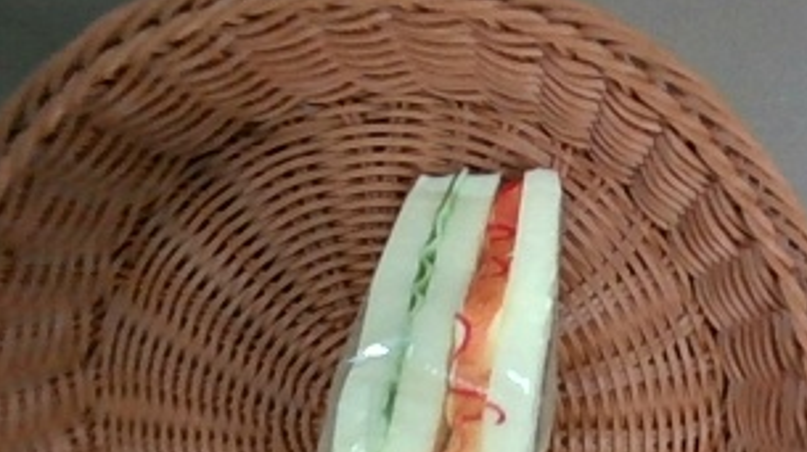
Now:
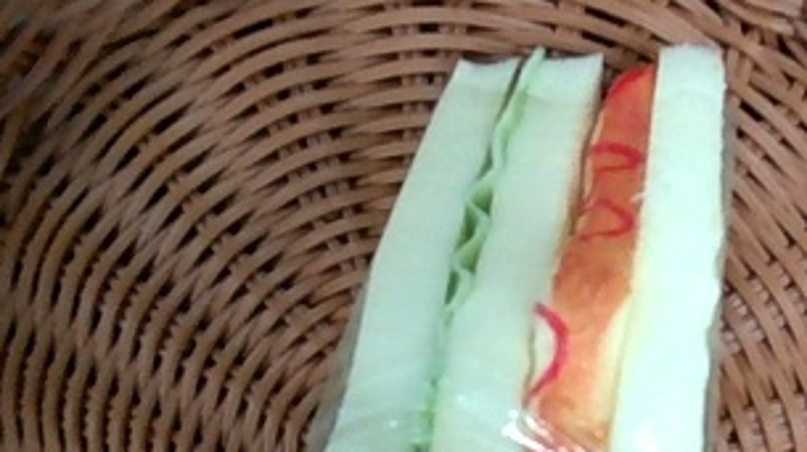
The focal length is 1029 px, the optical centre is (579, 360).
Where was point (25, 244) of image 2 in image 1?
[141, 278]
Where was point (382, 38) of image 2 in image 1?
[352, 154]
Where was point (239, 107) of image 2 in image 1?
[271, 193]
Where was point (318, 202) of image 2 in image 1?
[316, 250]
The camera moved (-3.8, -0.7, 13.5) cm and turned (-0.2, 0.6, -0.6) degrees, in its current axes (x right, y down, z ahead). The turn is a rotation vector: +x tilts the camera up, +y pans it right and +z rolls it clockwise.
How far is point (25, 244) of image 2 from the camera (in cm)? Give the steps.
In image 1: (141, 278)
Lens distortion: small
Without the rotation = (141, 278) rotated by (0.2, -0.6, 0.6) degrees = (129, 269)
Disparity in x = 129 - 25 = 104 px
Pixels from centre = 129 - 579 = -450 px
Depth = (focal length · move right - pixels from centre · move ahead) / disparity = (1029 · (-3.8) - (-450) · 13.5) / 104 = (-3910.2 - (-6075)) / 104 = 2164.8 / 104 = 20.8 cm
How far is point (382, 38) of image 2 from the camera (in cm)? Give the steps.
In image 1: (352, 154)
Lens distortion: small
Without the rotation = (352, 154) rotated by (0.2, -0.6, 0.6) degrees = (343, 147)
Disparity in y = 147 - 38 = 109 px
Pixels from centre = 147 - 360 = -213 px
Depth = (focal length · move down - pixels from centre · move ahead) / disparity = (1029 · (-0.7) - (-213) · 13.5) / 109 = (-720.3 - (-2875.5)) / 109 = 2155.2 / 109 = 19.8 cm
